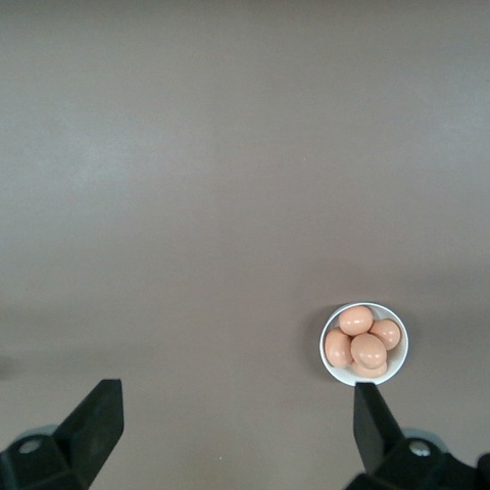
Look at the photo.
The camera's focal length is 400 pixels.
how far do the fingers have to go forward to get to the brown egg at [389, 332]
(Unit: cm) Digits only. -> 35.2
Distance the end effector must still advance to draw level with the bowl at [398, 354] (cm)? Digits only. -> 35.5
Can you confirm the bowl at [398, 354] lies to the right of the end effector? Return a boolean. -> True
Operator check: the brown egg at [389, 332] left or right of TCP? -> right
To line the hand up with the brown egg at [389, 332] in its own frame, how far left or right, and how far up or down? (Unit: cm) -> 17.6 to the right, then 9.6 down
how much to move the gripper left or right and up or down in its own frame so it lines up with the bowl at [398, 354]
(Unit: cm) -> 19.1 to the right, then 12.9 down
